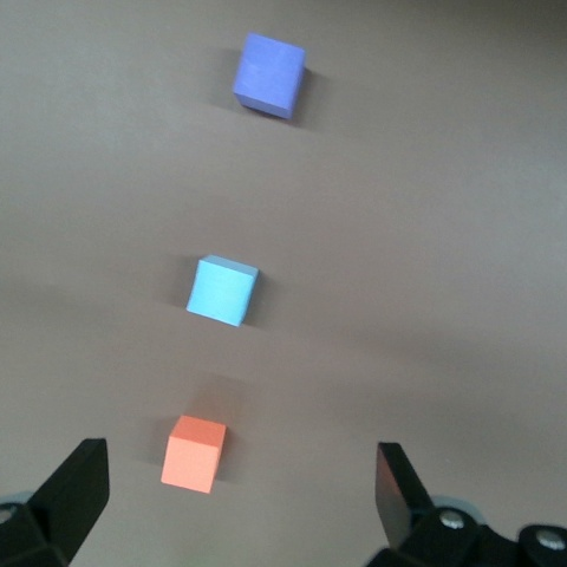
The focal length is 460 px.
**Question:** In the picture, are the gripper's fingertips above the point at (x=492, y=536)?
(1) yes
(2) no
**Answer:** 1

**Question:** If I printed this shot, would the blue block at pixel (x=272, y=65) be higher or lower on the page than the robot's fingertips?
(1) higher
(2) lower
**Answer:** 1

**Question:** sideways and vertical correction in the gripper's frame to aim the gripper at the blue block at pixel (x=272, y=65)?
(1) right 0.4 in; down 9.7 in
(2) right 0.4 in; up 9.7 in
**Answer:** 2

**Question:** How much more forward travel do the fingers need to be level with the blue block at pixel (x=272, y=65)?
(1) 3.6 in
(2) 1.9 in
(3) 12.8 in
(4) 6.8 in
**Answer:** 3

